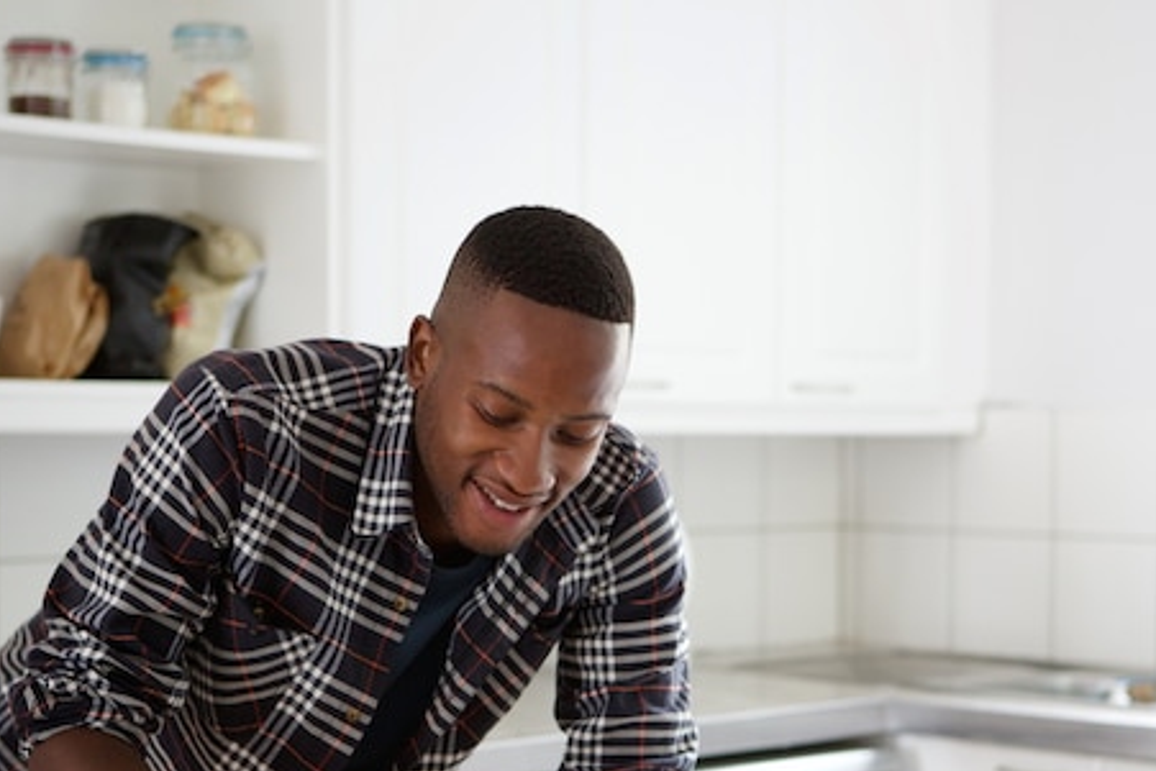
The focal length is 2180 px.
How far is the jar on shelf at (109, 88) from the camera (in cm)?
298.2
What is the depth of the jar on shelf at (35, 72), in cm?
290.4
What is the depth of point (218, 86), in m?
3.057
